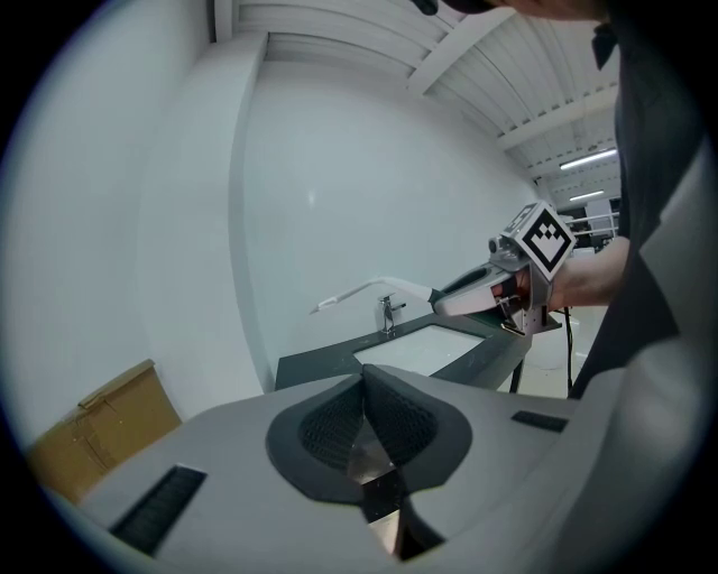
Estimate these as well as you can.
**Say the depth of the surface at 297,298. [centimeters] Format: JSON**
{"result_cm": 64.9}

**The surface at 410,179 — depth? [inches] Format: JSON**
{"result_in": 30.7}

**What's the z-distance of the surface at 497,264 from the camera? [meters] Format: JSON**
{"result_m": 0.189}

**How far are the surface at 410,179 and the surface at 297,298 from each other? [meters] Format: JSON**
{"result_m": 0.800}

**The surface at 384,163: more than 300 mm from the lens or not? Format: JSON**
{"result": true}

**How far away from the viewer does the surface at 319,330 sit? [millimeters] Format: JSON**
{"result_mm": 683}

